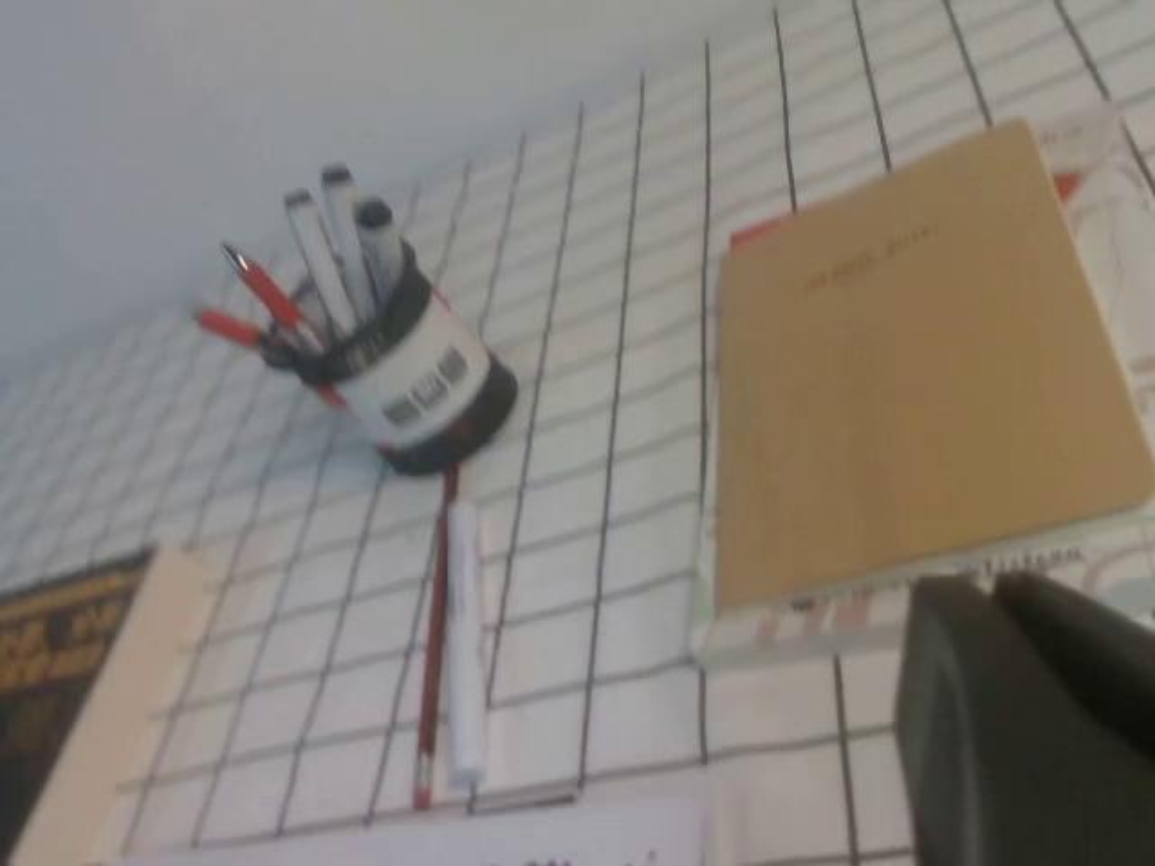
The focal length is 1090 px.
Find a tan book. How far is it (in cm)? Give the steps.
Location: (921, 361)
Edge pixels: (719, 405), (1097, 309)
Apparent span = √((1097 - 719)² + (405 - 309)²) = 390 px
Actual span ≈ 14.1 cm
Depth = focal length · actual span / apparent span = 1090 · 14.1 / 390 = 39.4 cm
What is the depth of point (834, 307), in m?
0.443
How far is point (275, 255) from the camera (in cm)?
86.7
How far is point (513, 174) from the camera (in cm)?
76.2
